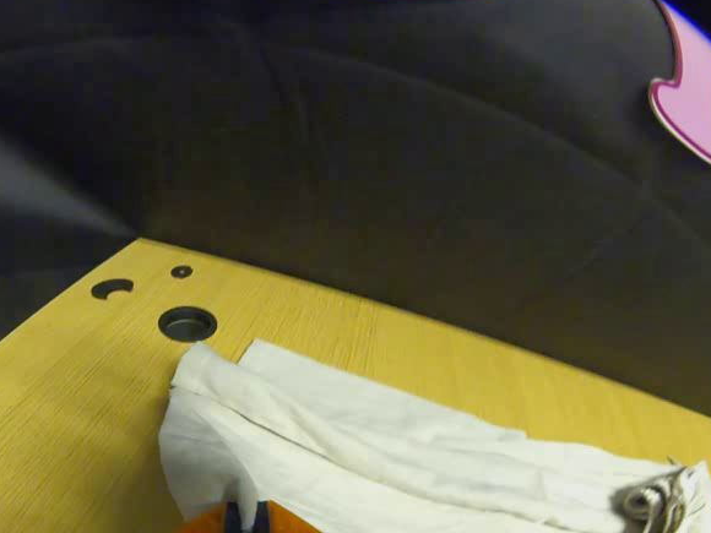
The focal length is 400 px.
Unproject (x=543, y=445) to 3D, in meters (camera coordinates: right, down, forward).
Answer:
(0.173, 0.157, 0.278)

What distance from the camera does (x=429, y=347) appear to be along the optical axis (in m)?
0.37

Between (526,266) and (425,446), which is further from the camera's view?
(526,266)

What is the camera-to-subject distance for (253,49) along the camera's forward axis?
0.23 meters

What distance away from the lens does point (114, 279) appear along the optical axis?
0.33 meters

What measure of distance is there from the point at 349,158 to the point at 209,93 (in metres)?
0.12

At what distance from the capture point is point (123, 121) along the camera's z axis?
0.911 ft

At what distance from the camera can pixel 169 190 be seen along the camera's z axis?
0.34 m

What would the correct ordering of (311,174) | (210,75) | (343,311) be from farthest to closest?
(343,311) → (311,174) → (210,75)

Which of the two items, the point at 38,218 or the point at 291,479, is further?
the point at 38,218

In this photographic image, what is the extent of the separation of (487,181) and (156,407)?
0.31m

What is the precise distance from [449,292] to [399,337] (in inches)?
2.80

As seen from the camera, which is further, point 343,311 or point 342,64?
point 343,311

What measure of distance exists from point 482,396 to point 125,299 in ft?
1.13

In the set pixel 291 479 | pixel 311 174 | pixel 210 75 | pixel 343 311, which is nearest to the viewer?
pixel 291 479

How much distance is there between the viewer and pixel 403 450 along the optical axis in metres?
0.24

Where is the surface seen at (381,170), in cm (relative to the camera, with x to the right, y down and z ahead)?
(2.4, -8.5, 30.0)

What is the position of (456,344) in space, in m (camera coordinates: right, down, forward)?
(0.107, 0.086, 0.388)

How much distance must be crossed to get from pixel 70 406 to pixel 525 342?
0.44 meters

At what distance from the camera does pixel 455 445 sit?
26.1cm

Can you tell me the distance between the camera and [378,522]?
0.19 meters

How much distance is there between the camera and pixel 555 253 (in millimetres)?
322

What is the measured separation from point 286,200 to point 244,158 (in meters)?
0.06
